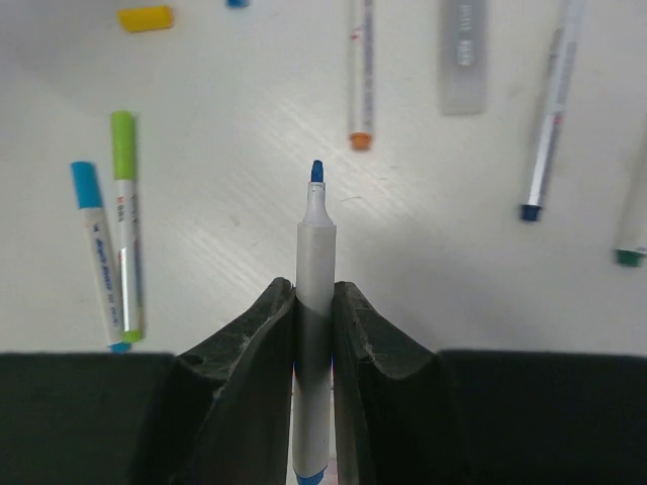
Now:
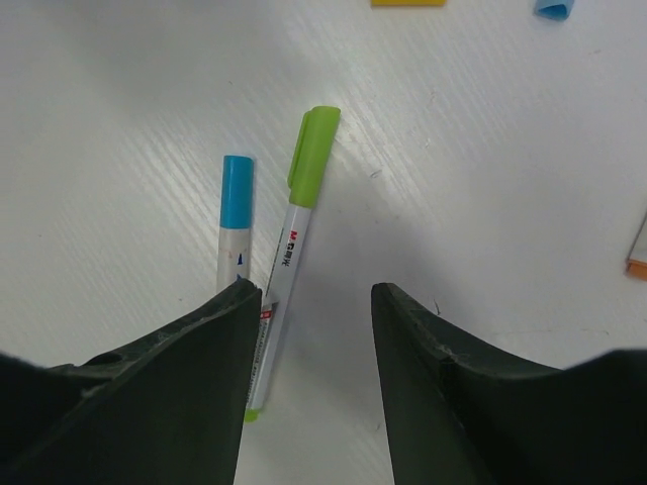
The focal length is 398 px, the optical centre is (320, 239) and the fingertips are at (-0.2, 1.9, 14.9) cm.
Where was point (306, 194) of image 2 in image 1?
[121, 170]
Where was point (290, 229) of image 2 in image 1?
[117, 196]
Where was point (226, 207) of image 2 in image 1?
[78, 194]
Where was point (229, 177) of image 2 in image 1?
[76, 176]
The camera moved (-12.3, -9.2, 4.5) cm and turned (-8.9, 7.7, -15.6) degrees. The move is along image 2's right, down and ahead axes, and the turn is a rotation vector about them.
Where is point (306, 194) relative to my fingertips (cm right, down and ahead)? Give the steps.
Match in image 1: (121, 170)
Lens distortion: small
Corrected for the turn = (121, 170) rotated by (8.9, -7.7, 15.6) degrees = (76, 29)
Disparity in x = 76 - 306 = -230 px
Pixels from centre = 76 - 320 = -244 px
Depth = (focal length × move right - pixels from centre × move ahead) / disparity = (398 × (-12.3) - (-244) × 4.5) / (-230) = (-4895.4 - (-1098)) / (-230) = -3797.4 / (-230) = 16.5 cm
Right of the camera = (x - centre x) × depth / focal length = (306 - 320) × 16.5 / 398 = -0.6 cm
Down from the camera = (y - centre y) × depth / focal length = (194 - 239) × 16.5 / 398 = -1.9 cm
From the fingertips = (right, down, depth) - fingertips = (-0.6, -1.9, 16.5) - (-0.2, 1.9, 14.9) = (-0.4, -3.8, 1.6) cm
If I closed now, would that point be between the fingertips? no
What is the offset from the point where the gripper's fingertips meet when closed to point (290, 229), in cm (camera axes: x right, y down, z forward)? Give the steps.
Match in image 1: (117, 196)
Lens distortion: small
Corrected for the turn = (117, 196) rotated by (8.9, -7.7, 15.6) degrees = (65, 58)
Disparity in x = 65 - 290 = -225 px
Pixels from centre = 65 - 320 = -255 px
Depth = (focal length × move right - pixels from centre × move ahead) / disparity = (398 × (-12.3) - (-255) × 4.5) / (-225) = (-4895.4 - (-1147.5)) / (-225) = -3747.9 / (-225) = 16.7 cm
Right of the camera = (x - centre x) × depth / focal length = (290 - 320) × 16.7 / 398 = -1.3 cm
Down from the camera = (y - centre y) × depth / focal length = (229 - 239) × 16.7 / 398 = -0.4 cm
From the fingertips = (right, down, depth) - fingertips = (-1.3, -0.4, 16.7) - (-0.2, 1.9, 14.9) = (-1.1, -2.3, 1.8) cm
If I closed now, would that point be between the fingertips? no
